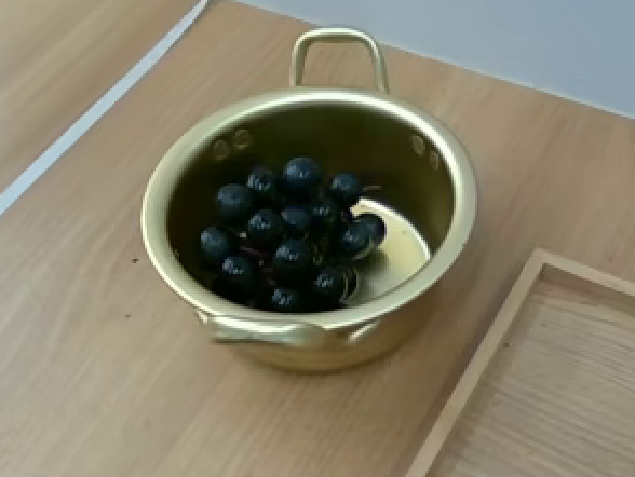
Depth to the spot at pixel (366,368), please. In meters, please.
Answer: 0.435
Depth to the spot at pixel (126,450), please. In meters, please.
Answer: 0.422
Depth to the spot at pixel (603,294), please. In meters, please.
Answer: 0.428
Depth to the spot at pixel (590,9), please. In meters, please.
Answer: 0.499
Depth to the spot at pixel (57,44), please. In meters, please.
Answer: 0.654
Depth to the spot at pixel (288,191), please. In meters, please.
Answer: 0.443
